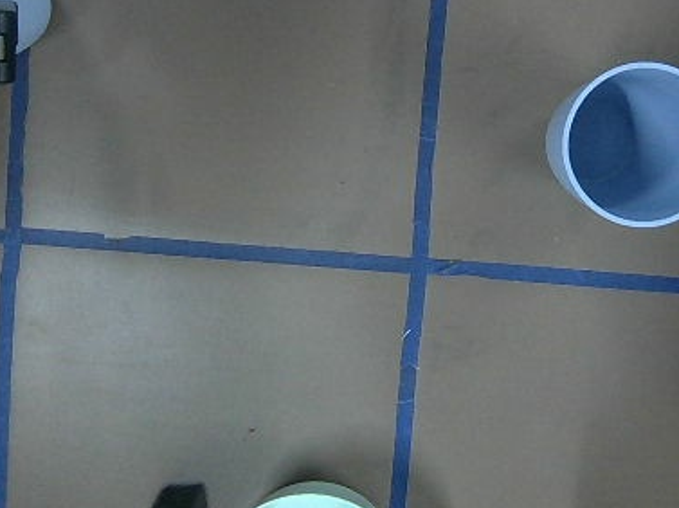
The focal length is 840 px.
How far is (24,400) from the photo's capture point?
1.742 feet

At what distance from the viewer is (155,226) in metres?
0.51

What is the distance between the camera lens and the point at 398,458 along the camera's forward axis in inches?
20.57

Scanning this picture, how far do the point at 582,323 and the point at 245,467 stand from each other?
0.734ft

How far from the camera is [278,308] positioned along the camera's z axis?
0.51m

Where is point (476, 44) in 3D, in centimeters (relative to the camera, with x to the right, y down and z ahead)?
(8.0, -12.3, 48.2)

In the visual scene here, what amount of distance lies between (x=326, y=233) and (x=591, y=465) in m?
0.22

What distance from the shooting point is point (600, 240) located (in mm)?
495

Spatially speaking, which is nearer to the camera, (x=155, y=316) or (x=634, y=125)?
(x=634, y=125)

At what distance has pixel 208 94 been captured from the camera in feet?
1.63

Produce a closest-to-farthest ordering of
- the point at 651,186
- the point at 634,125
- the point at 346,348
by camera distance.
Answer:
the point at 651,186
the point at 634,125
the point at 346,348

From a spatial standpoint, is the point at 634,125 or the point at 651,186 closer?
the point at 651,186

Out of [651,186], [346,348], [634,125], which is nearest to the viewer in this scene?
[651,186]

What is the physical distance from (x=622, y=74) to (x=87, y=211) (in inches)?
12.44

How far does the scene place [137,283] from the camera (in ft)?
1.69

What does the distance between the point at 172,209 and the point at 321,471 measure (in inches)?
7.23

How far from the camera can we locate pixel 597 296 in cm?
50.0

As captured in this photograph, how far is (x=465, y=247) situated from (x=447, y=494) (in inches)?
6.05

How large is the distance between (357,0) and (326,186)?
111 mm

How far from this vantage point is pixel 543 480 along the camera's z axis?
51.9cm

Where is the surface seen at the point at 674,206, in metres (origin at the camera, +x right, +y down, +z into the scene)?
(0.165, -0.023, 0.402)

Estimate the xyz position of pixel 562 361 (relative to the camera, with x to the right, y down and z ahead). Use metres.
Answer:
(0.136, 0.065, 0.507)

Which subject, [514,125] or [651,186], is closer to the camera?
[651,186]
